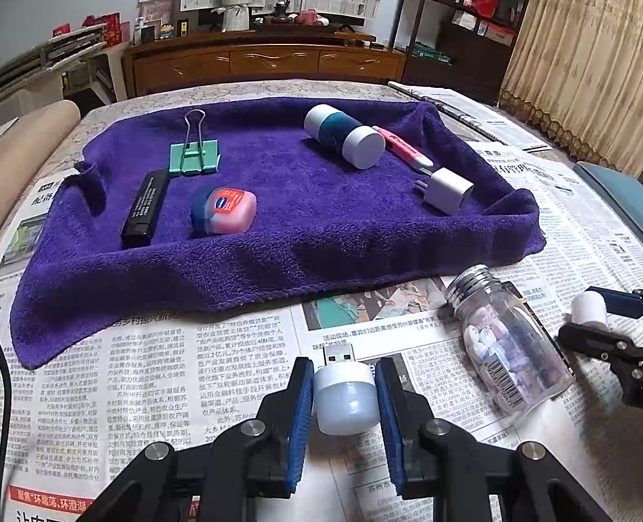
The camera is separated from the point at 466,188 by 21.4 centimetres.
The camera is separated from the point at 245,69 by 169.8 centimetres.
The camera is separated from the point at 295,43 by 167.6 centimetres.
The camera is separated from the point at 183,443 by 10.9 centimetres.
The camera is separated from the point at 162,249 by 13.4 centimetres.
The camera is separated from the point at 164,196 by 21.4 centimetres.
